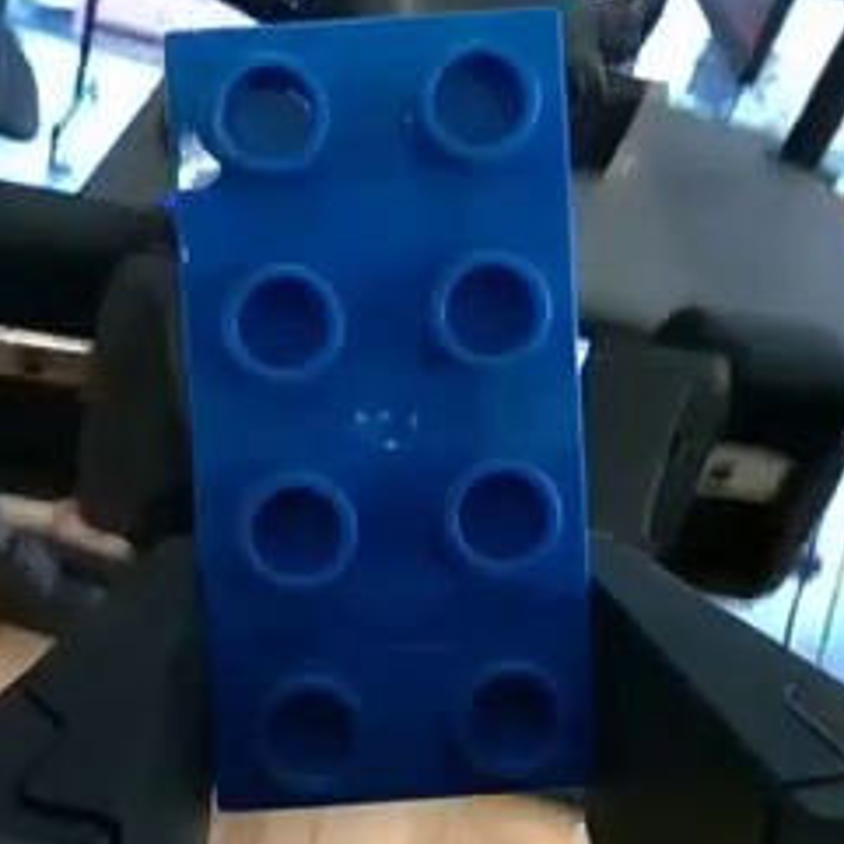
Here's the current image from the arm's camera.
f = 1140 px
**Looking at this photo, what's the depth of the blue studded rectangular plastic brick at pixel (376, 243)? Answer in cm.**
9

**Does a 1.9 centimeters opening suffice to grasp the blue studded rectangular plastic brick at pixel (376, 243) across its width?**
no

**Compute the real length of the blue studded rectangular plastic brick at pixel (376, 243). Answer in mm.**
63

